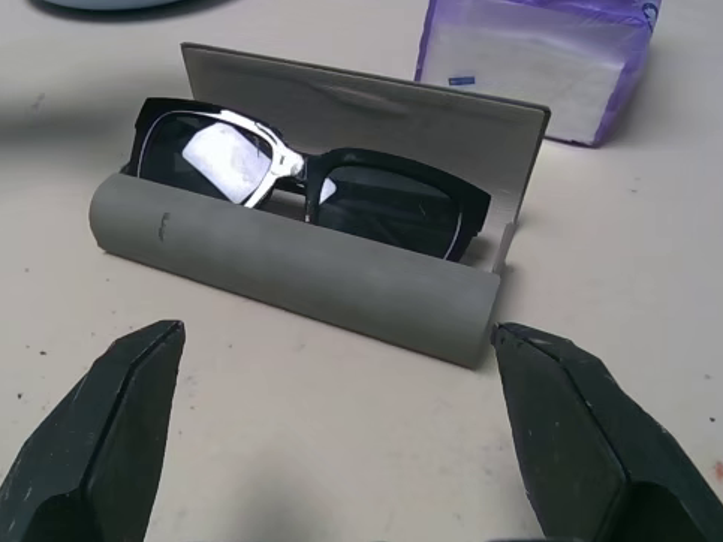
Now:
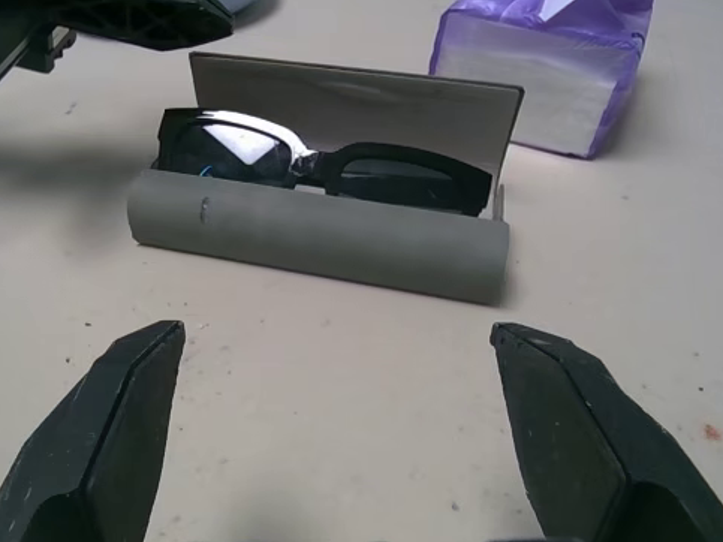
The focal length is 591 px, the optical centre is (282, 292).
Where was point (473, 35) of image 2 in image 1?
[467, 13]
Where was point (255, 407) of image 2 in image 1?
[219, 448]
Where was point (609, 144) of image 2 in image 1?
[617, 129]
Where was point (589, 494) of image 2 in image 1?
on the gripper
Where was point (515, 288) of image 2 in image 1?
[509, 300]
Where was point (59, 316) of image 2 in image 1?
[13, 343]
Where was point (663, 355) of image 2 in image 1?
[670, 378]
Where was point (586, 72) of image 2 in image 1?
[591, 52]
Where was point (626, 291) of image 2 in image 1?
[631, 301]
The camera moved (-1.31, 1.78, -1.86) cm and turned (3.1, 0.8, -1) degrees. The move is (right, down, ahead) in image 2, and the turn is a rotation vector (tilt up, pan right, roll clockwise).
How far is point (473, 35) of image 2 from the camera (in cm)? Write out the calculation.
Match in image 1: (467, 13)
Lens distortion: small
With the camera's turn undone = (467, 13) rotated by (-3.1, -0.8, 1) degrees = (458, 55)
Parallax in y = 55 - 35 = 20 px
Pixels from centre = 55 - 292 = -237 px
Depth = (focal length * move down - pixels from centre * move ahead) / parallax = (591 * 1.78 - (-237) * (-1.86)) / 20 = (1051.98 - 440.82) / 20 = 611.16 / 20 = 30.6 cm
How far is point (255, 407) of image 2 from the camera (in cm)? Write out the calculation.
Match in image 1: (219, 448)
Lens distortion: small
With the camera's turn undone = (219, 448) rotated by (-3.1, -0.8, 1) degrees = (207, 482)
Parallax in y = 482 - 407 = 75 px
Pixels from centre = 482 - 292 = 190 px
Depth = (focal length * move down - pixels from centre * move ahead) / parallax = (591 * 1.78 - 190 * (-1.86)) / 75 = (1051.98 - (-353.4)) / 75 = 1405.38 / 75 = 18.7 cm
